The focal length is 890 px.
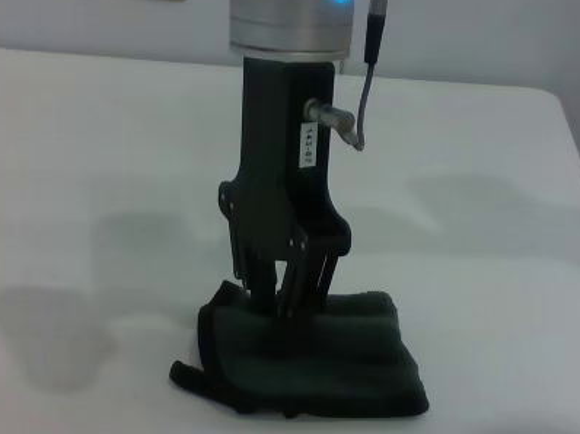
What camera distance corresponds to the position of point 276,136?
41.1 centimetres

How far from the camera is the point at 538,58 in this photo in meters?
0.84

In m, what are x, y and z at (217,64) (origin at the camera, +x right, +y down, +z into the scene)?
(-0.071, -0.150, 0.882)

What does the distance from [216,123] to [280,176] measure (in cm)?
34.3

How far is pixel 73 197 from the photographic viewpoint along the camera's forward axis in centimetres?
62.0

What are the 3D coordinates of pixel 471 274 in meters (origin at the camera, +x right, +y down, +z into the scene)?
(0.112, 0.036, 0.550)

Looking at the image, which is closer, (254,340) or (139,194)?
(254,340)

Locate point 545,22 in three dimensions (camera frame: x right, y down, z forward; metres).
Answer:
(0.231, -0.175, 0.822)

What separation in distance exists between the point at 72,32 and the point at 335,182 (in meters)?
0.37

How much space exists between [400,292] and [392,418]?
11.6 centimetres

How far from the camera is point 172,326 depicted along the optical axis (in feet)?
1.59

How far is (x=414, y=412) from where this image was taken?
1.398 feet

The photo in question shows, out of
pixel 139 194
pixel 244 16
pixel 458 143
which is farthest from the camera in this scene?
pixel 458 143

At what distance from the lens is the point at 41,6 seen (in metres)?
0.87

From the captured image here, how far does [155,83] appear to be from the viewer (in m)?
0.83

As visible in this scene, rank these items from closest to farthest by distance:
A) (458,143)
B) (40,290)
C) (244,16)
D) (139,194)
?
(244,16), (40,290), (139,194), (458,143)

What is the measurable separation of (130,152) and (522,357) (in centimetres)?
35.3

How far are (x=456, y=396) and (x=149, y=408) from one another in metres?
0.15

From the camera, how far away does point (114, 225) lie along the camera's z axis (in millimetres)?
586

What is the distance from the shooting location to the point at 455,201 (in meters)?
0.64

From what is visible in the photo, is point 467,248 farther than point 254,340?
Yes

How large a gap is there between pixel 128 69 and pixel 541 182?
1.342ft

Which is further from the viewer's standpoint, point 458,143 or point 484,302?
point 458,143
